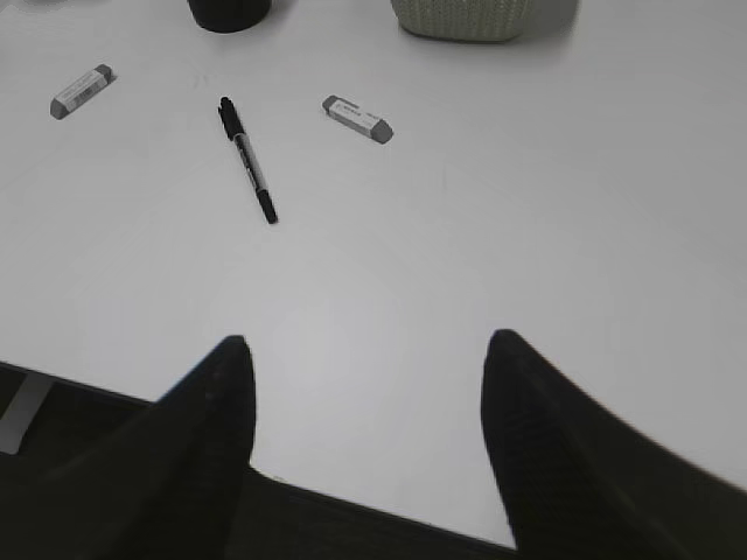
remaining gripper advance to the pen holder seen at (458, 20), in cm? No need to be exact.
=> ~43 cm.
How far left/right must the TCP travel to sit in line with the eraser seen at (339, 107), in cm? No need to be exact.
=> Left: 2 cm.
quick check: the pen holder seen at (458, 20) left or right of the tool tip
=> Right.
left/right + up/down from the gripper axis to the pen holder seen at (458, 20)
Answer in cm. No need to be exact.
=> Right: 8 cm; up: 6 cm.
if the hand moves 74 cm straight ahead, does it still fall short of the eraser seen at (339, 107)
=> No.
